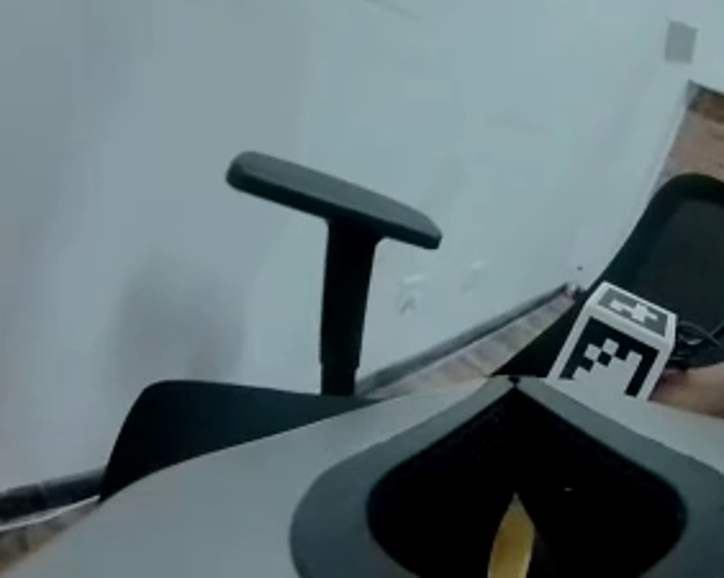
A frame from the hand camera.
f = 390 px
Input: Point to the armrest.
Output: 335,206
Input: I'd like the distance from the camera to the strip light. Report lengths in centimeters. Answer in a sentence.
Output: I can't tell, because I don't see any strip light.
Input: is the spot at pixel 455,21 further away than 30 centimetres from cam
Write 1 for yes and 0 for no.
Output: 1
